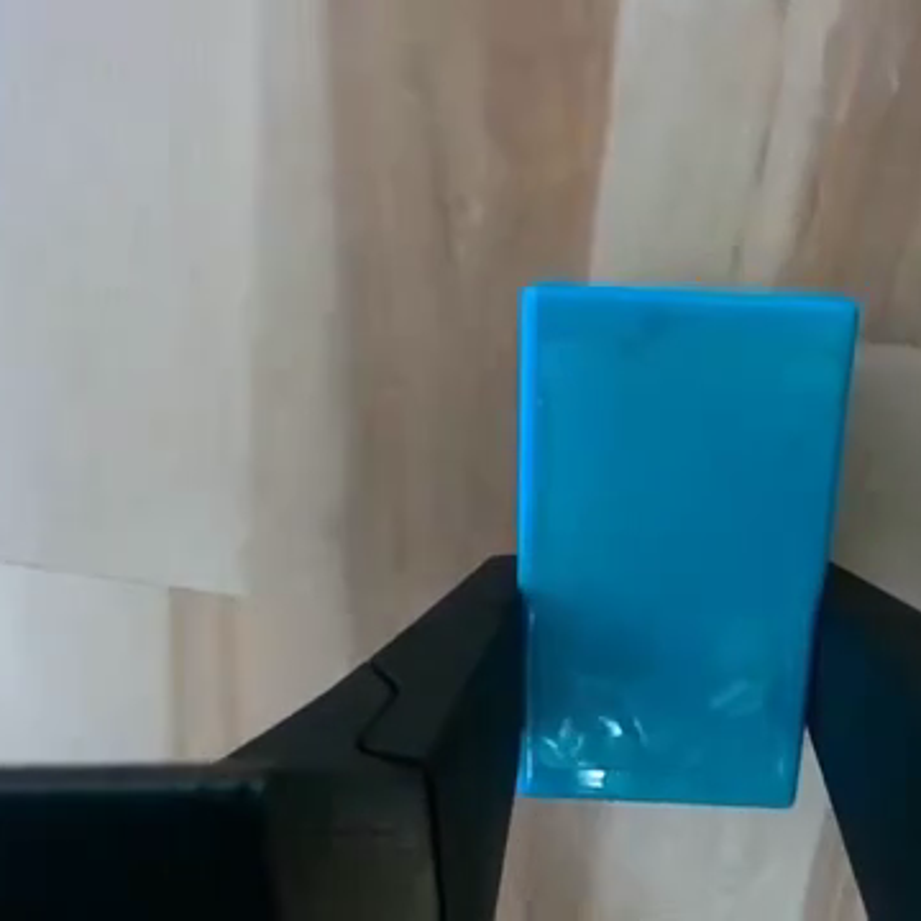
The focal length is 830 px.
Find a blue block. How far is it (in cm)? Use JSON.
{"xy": [684, 382], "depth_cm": 8.5}
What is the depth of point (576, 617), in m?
0.091
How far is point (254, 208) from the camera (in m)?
0.104
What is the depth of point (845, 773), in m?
0.088
